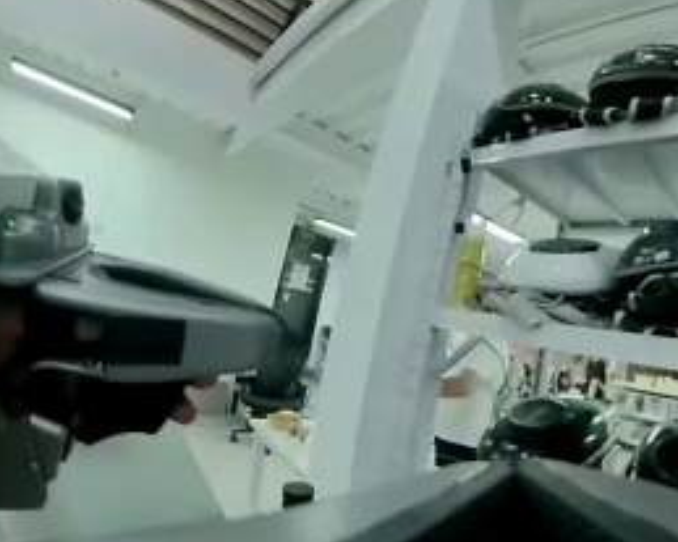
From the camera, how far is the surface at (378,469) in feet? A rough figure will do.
3ft.
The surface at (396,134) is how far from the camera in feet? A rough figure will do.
4ft.
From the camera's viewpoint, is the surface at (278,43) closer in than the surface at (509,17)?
No.
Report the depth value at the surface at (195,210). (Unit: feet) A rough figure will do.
14ft.
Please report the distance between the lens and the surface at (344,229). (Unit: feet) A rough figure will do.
17ft.
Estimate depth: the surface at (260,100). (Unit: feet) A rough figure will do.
10ft.
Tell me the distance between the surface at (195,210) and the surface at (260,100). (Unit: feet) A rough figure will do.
5ft.
